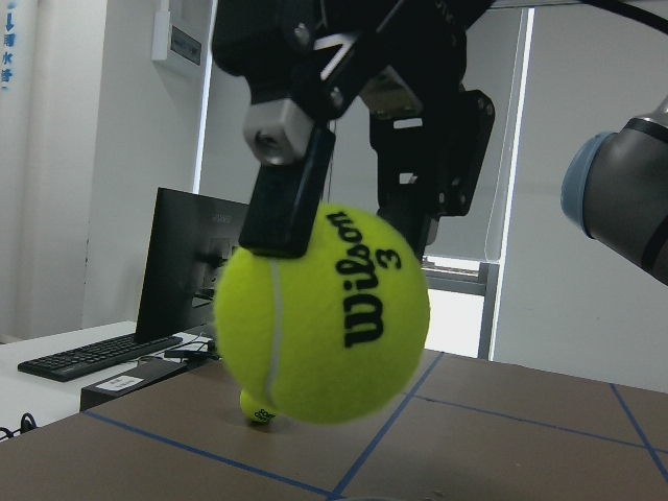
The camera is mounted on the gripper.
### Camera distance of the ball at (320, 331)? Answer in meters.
Depth: 0.140 meters.

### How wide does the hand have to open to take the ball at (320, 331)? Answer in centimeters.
Something like 6.9 centimeters.

